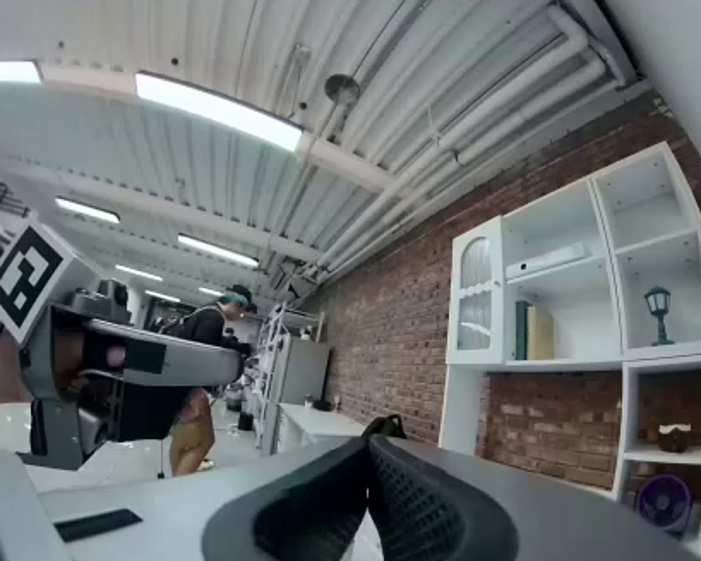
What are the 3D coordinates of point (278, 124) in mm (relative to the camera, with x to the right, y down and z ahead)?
(-486, -1047, 1594)

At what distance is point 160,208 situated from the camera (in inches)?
127.85

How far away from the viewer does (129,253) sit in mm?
4528

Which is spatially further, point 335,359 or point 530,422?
point 335,359

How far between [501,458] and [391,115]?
2325mm

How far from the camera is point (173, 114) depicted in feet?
6.538

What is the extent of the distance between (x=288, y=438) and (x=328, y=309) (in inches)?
78.03

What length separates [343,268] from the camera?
374.2 centimetres

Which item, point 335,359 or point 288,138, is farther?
point 335,359

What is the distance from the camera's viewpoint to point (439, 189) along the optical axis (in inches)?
74.99

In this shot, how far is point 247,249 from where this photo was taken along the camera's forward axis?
4.253 meters

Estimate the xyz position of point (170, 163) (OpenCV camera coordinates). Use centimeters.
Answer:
(-210.9, -139.3, 262.3)

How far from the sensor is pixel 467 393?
1.120 m

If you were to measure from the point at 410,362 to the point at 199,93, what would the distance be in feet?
7.886

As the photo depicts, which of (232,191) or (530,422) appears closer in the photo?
(530,422)

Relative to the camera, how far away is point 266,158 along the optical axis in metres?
2.453

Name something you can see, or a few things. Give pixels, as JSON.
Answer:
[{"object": "purple fan", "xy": [659, 503]}]

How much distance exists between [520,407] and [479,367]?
0.311 m
